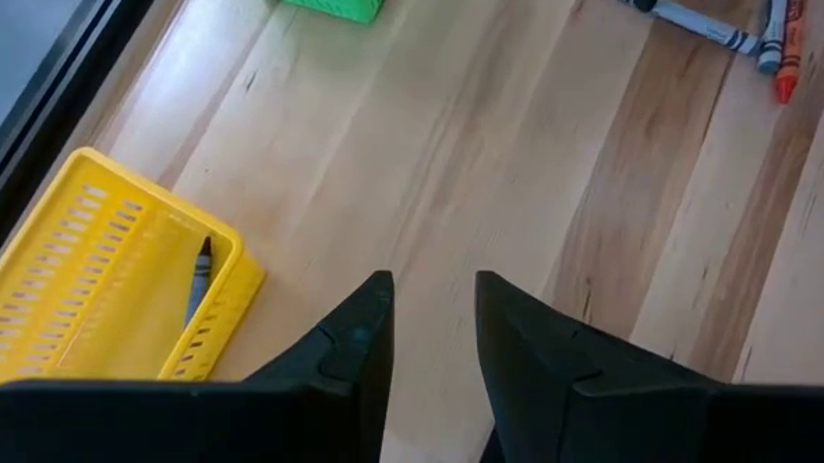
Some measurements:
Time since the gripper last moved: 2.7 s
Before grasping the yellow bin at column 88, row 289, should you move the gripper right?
no

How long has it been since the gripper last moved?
It has been 2.7 seconds since the gripper last moved.

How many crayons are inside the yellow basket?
There is one crayon in the yellow basket.

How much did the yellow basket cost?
The photo can't tell me its price.

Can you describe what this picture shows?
A dark two-fingered gripper is over a wooden surface with a yellow basket at the left, part of a green object at the top, and some crayons at the upper right.

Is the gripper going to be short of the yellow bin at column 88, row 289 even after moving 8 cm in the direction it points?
yes

